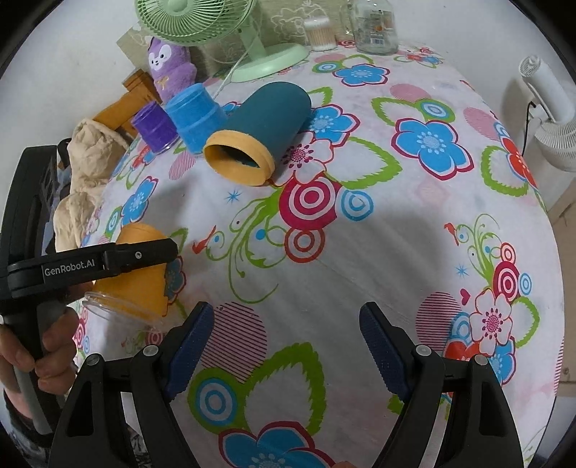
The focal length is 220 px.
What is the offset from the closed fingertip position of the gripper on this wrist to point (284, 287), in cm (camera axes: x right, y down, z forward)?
(-0.3, -0.8, 2.0)

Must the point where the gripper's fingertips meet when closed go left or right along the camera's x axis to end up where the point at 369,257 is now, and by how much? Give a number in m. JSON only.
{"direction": "right", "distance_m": 0.053}

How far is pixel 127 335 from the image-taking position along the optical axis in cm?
17.8

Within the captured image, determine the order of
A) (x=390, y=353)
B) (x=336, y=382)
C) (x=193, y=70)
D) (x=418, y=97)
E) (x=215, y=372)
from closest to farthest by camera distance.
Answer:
(x=390, y=353)
(x=336, y=382)
(x=215, y=372)
(x=418, y=97)
(x=193, y=70)

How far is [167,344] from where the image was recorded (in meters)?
0.074

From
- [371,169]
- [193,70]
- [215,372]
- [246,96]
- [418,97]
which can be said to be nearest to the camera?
[215,372]

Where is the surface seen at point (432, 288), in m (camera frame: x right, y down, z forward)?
(0.092, 0.027, 0.116)

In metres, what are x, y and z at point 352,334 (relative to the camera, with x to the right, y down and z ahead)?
(0.040, 0.053, 0.123)

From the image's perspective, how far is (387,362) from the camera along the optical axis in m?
0.074

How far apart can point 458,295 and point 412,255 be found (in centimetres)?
4.3

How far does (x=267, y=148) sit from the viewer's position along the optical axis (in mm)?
159

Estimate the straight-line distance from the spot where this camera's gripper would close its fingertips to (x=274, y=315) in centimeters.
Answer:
1.9

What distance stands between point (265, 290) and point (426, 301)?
4.25 inches

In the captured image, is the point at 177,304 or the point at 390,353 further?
the point at 177,304

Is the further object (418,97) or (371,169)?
(418,97)

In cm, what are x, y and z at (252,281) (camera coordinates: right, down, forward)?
(-2.5, 2.6, 15.8)

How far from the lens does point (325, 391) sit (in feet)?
0.370

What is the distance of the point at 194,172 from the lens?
0.787 ft

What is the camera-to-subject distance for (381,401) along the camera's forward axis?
0.325ft

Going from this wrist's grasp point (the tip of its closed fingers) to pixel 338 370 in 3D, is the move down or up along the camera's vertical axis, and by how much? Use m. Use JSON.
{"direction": "down", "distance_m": 0.039}

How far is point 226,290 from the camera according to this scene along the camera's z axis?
16.2 centimetres

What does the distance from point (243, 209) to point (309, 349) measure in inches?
4.93

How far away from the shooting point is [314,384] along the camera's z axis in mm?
117

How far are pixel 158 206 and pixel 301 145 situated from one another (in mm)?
184

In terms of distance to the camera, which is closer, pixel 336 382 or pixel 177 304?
pixel 336 382

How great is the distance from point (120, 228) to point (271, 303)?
26.7 cm

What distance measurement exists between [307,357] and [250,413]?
5.9 cm
